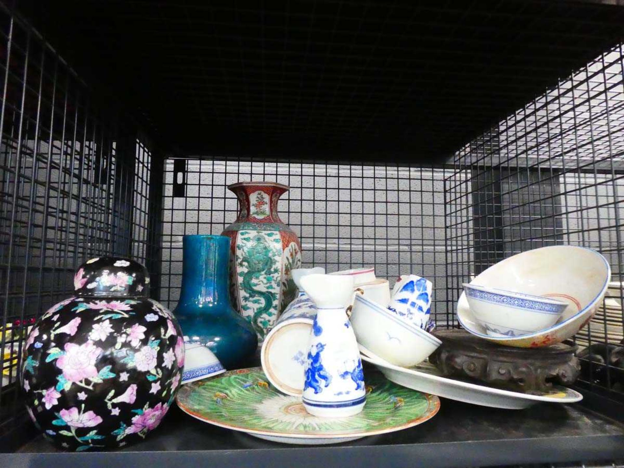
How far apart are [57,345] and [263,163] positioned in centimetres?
77

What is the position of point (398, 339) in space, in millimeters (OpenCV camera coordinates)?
(108, 131, 520)

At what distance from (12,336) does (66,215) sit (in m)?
0.18

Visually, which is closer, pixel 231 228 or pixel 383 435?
pixel 383 435

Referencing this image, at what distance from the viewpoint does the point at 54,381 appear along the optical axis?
0.37 meters

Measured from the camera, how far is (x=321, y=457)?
15.2 inches

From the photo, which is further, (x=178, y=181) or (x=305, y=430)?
(x=178, y=181)

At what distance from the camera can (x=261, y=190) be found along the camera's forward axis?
2.96ft

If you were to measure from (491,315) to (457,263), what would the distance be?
0.48 meters

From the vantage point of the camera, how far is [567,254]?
2.03ft

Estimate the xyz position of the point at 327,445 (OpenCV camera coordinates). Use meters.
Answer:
(0.02, 0.20, 0.40)

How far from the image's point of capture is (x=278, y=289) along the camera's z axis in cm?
83

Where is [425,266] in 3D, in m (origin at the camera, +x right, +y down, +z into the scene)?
(0.31, 0.09, 1.14)

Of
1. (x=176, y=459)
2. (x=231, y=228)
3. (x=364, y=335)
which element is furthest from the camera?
(x=231, y=228)

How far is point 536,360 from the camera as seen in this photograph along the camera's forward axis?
1.66 ft

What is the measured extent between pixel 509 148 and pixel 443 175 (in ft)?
1.05

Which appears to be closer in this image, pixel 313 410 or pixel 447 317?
pixel 313 410

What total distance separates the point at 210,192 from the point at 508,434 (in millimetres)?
946

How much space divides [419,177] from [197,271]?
2.26 feet

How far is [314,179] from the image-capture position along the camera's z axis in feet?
3.47

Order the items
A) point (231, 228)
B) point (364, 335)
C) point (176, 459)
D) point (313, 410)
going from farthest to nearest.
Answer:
1. point (231, 228)
2. point (364, 335)
3. point (313, 410)
4. point (176, 459)

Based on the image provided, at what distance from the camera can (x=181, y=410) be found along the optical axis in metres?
0.51

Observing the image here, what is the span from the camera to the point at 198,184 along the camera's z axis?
3.28ft
